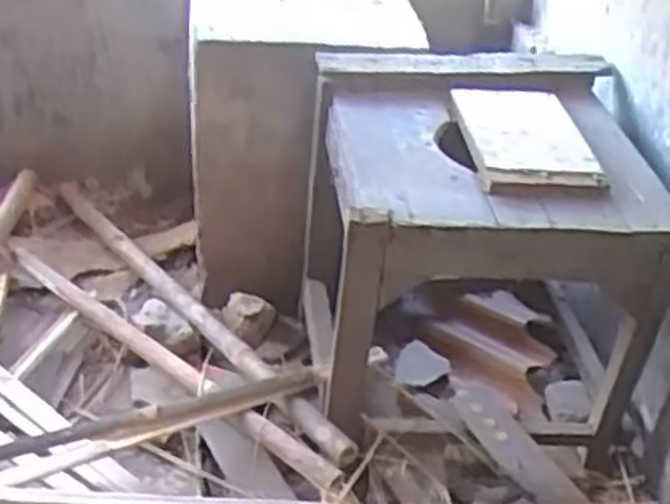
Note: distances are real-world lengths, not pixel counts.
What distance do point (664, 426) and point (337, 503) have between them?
0.477 meters

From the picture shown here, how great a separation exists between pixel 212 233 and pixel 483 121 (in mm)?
565

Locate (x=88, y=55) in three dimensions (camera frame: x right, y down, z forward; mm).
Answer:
(-442, -353, 1645)

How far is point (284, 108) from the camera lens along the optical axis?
140.3 cm

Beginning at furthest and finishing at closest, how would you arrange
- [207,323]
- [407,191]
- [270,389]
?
1. [207,323]
2. [270,389]
3. [407,191]

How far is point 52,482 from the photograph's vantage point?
3.808 ft

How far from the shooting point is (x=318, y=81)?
131.2 cm

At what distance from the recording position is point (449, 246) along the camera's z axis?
41.73 inches

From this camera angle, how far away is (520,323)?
1540mm

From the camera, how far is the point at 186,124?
1570 mm

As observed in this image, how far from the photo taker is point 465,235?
1.051m

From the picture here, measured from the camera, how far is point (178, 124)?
1.582 m

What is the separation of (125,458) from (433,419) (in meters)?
0.442

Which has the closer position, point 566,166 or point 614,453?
point 566,166

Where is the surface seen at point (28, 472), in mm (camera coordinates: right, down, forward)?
(-397, 285, 1177)

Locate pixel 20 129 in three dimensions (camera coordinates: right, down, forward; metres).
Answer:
(-0.609, -0.237, 1.770)

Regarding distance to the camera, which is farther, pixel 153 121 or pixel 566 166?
pixel 153 121

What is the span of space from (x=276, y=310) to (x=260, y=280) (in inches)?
2.40

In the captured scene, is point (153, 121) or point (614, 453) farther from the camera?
point (153, 121)

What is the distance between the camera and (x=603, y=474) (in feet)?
4.358

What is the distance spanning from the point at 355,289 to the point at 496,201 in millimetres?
211

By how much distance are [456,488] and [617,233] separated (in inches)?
17.47

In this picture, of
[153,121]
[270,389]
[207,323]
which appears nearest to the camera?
[270,389]
